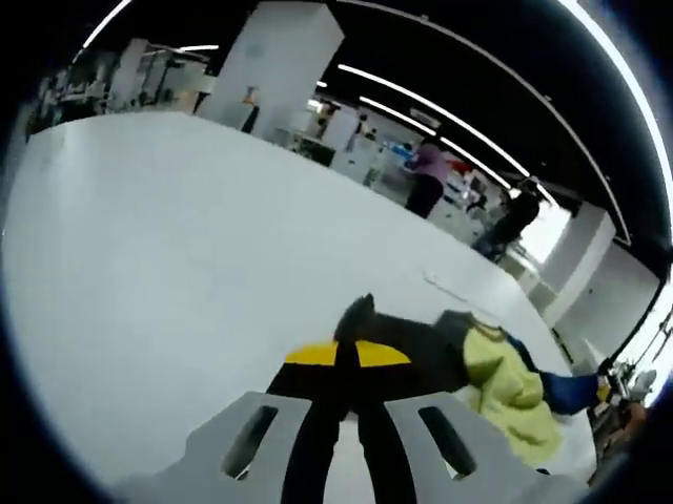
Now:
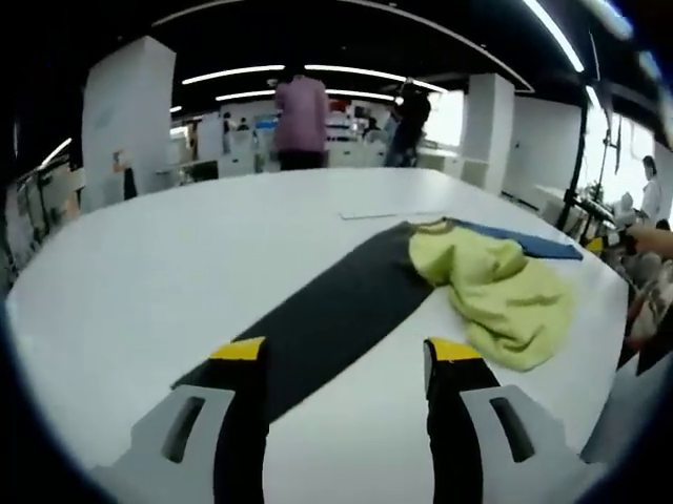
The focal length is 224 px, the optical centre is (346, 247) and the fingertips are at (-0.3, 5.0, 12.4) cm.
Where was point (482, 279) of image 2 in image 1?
[503, 398]
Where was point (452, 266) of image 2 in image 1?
[492, 375]
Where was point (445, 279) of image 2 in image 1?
[479, 382]
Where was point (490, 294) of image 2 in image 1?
[502, 414]
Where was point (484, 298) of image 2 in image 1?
[496, 414]
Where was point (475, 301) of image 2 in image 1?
[489, 413]
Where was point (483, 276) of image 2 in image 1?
[505, 396]
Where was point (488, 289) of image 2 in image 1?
[502, 409]
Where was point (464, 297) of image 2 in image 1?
[483, 405]
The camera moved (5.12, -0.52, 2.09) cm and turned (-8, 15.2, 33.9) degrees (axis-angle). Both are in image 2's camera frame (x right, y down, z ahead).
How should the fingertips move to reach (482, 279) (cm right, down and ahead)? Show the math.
Same point in image 1: (503, 398)
Lens distortion: too large to triangulate
Depth by eye: about 26.8 cm
Right of the camera: about 19.0 cm
Down from the camera: about 4.6 cm
From the fingertips = (right, down, depth) - fingertips = (19.0, 4.6, 26.8) - (-0.3, 5.0, 12.4) = (19.3, -0.4, 14.4) cm
Between the fingers? no
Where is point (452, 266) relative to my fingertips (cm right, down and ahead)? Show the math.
Same point in image 1: (492, 375)
Lens distortion: too large to triangulate
Depth by eye: about 26.3 cm
Right of the camera: about 13.6 cm
Down from the camera: about 2.5 cm
From the fingertips = (right, down, depth) - fingertips = (13.6, 2.5, 26.3) - (-0.3, 5.0, 12.4) = (13.9, -2.5, 13.9) cm
Between the fingers? no
